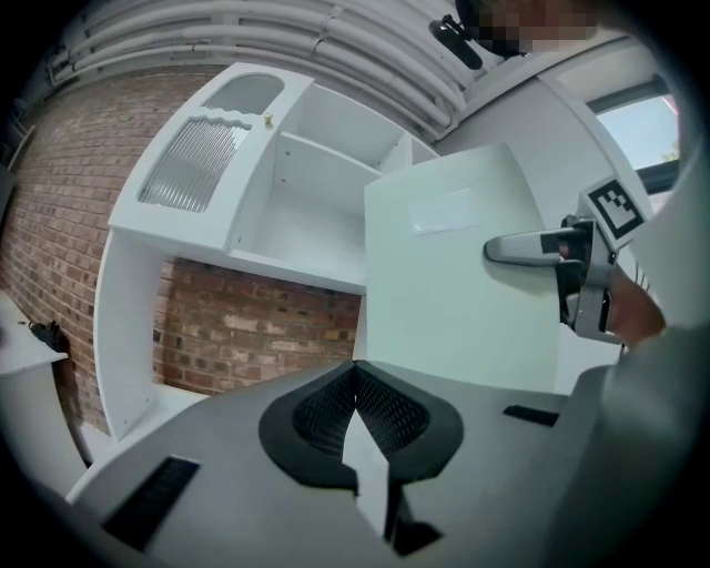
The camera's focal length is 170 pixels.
How far does the slab at pixel (x=455, y=276) lie from the point of view of this shot (millimeters)? Roughly is fine. Just the number.
Answer: 173
How far does the surface at (x=435, y=332) lie from the point of view of this shot (millimeters)? Roughly is fine. Just the number.
Answer: 184
How far does the surface at (x=427, y=260) lie from the point of view of this shot (millimeters)? Roughly is fine. Just the number.
Answer: 196
